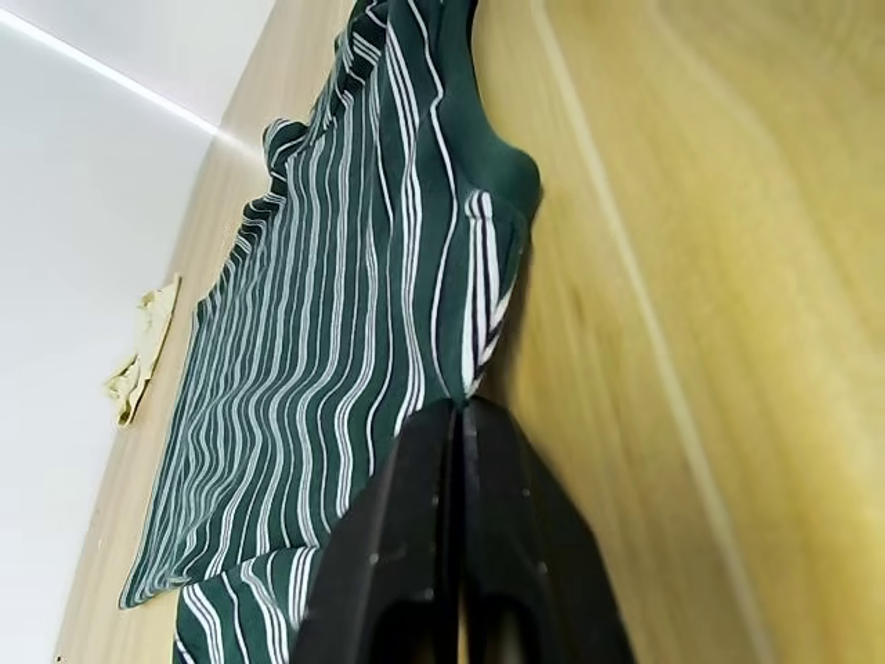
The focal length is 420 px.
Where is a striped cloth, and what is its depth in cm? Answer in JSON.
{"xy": [351, 311], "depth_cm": 15.4}
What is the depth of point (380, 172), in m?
0.157
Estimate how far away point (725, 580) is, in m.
0.064
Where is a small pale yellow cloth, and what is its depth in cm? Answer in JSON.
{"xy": [127, 383], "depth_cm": 60.8}
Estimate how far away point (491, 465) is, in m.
0.068
